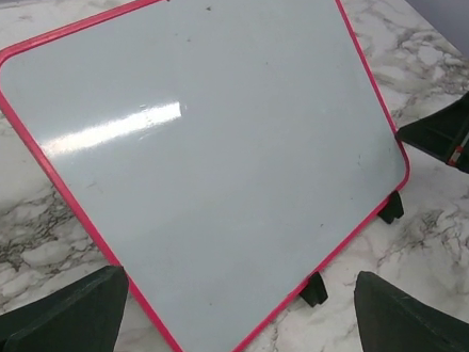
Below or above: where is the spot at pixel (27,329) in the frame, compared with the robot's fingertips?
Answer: Below.
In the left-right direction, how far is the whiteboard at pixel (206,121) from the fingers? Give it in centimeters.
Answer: 3.3 cm to the left.
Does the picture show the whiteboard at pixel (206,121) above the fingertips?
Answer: Yes.
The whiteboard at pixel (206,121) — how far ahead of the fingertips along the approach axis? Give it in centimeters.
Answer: Roughly 21.1 cm.
